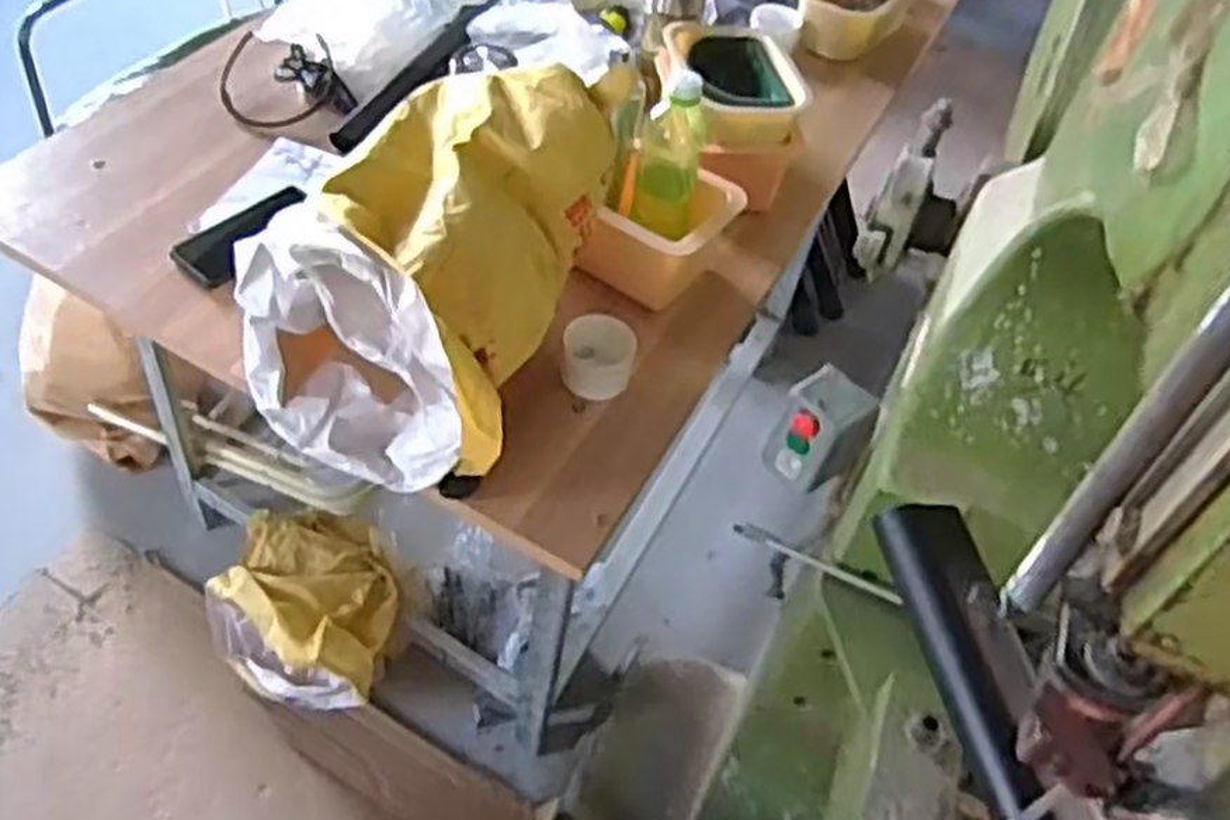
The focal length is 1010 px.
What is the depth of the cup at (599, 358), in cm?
93.9
